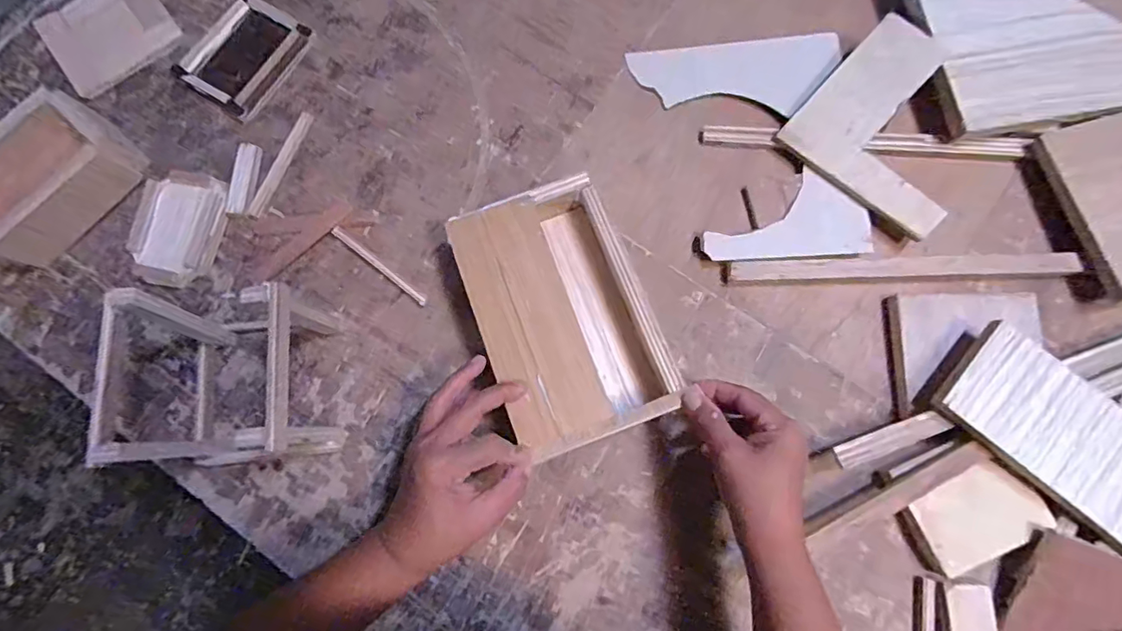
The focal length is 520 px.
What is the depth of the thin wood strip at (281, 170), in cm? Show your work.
Edge pixels: (307, 112), (253, 218)
True size ≈ 11.8 cm
Size in pixels = √((307 − 253)² + (218 − 112)²) = 119 px
Distance from the camera = focal length × true size ÷ size in pixels = 520 × 11.8 ÷ 119 = 51.6 cm
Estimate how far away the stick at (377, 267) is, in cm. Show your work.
Edge pixels: (332, 228), (426, 304)
True size ≈ 11.4 cm
Size in pixels = √((426 − 332)² + (304 − 228)²) = 121 px
Distance from the camera = focal length × true size ÷ size in pixels = 520 × 11.4 ÷ 121 = 49.0 cm
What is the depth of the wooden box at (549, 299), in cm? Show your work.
Edge pixels: (516, 194), (609, 437)
True size ≈ 22.5 cm
Size in pixels = √((609 − 516)² + (437 − 194)²) = 260 px
Distance from the camera = focal length × true size ÷ size in pixels = 520 × 22.5 ÷ 260 = 45.0 cm
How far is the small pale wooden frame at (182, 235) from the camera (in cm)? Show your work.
Edge pixels: (176, 170), (176, 287)
True size ≈ 11.3 cm
Size in pixels = 287 − 170 = 117 px
Distance from the camera = focal length × true size ÷ size in pixels = 520 × 11.3 ÷ 117 = 50.2 cm
